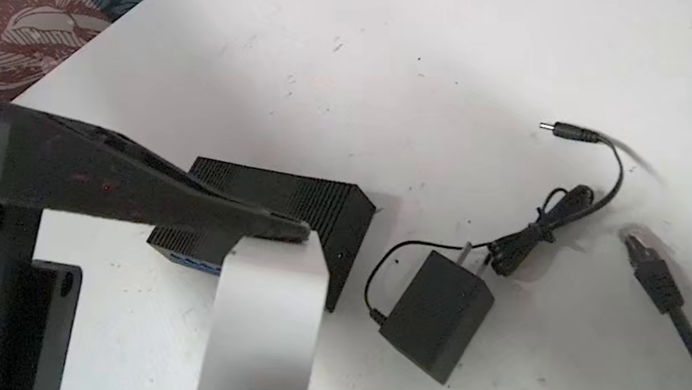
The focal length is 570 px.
Question: will need to grip the black adapter near (436, 317), how wide is it
In cm, please. Answer in a sentence.
Answer: That'd be about 4.9 centimetres.

Question: Checking: how far is the black adapter near (436, 317) from my camera right now in cm? Answer in a sentence.
Answer: The camera is 27.7 centimetres from the black adapter near (436, 317).

